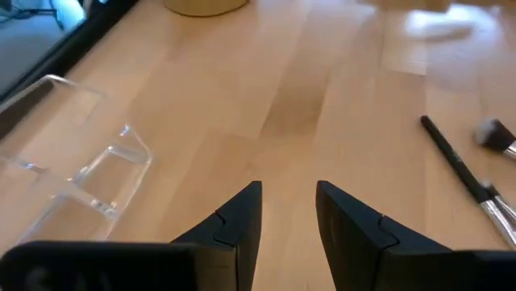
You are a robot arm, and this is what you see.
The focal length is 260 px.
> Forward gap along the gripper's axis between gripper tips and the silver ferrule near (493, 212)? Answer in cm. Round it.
About 6 cm along the axis.
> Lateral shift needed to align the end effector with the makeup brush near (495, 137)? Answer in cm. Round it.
Estimate: 18 cm to the right.
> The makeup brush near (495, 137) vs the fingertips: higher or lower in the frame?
In the frame, the makeup brush near (495, 137) appears higher than the fingertips.
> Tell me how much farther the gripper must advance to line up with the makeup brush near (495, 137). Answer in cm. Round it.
The makeup brush near (495, 137) is 10 cm ahead.
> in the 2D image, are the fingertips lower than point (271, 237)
No.
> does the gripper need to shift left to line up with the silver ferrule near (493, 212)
no
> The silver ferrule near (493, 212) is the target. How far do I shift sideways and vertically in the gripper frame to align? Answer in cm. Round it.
It's 15 cm to the right and 5 cm down in the gripper's frame.
